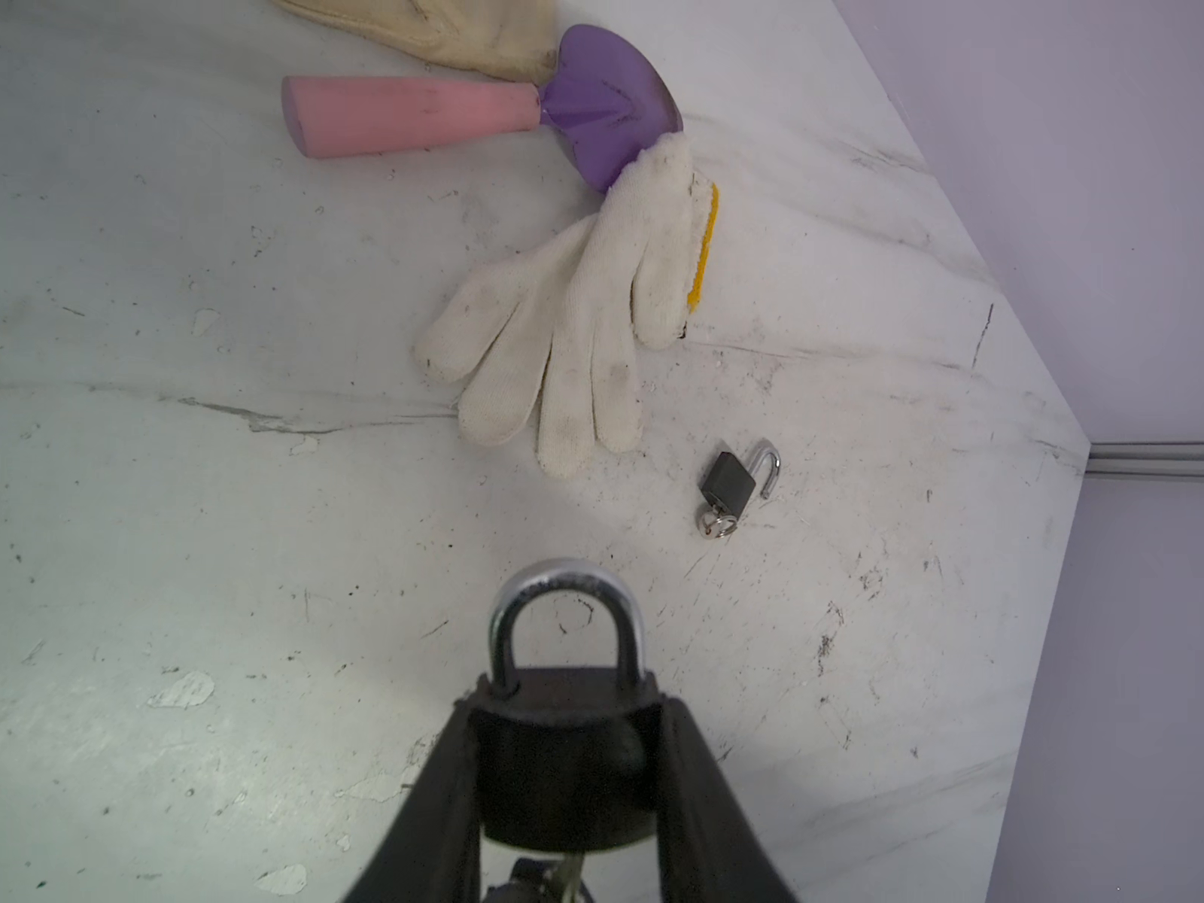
1. Could you work out the distance between the padlock @ (567, 725) and the white glove @ (542, 311)?
Options: 7.6 inches | 4.7 inches
7.6 inches
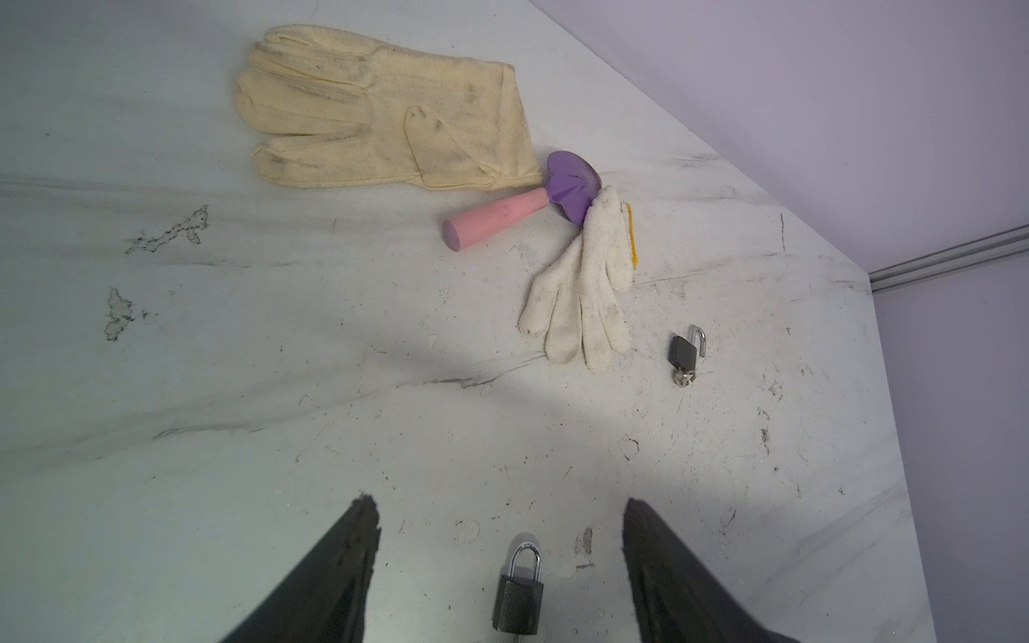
2. Could you work out the distance between the padlock @ (520, 592) and the white glove @ (383, 112)?
Options: 30.6 inches | 14.0 inches | 66.8 inches | 6.4 inches
14.0 inches
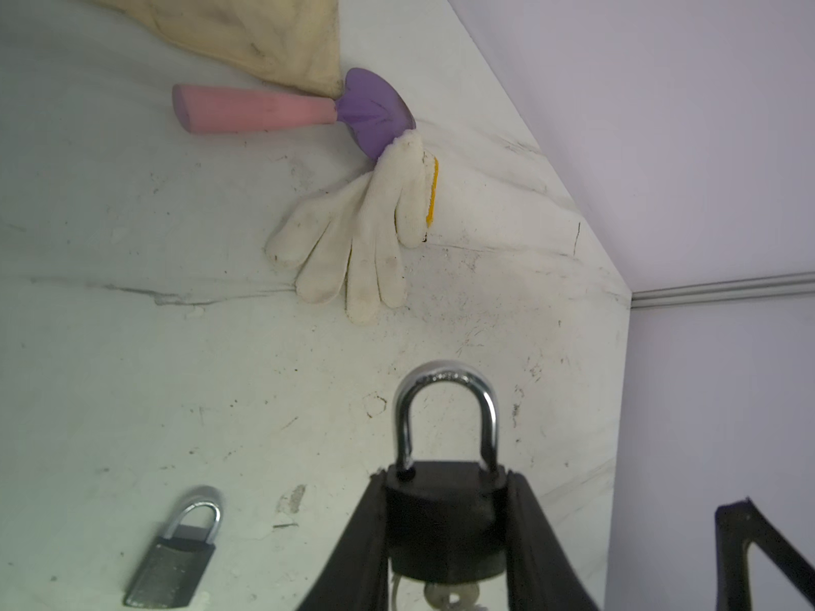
3. Could you work out the distance between the padlock @ (446, 497) and the silver shackle @ (433, 372)?
Options: 3.6 inches | 1.7 inches | 2.4 inches | 1.2 inches
1.2 inches
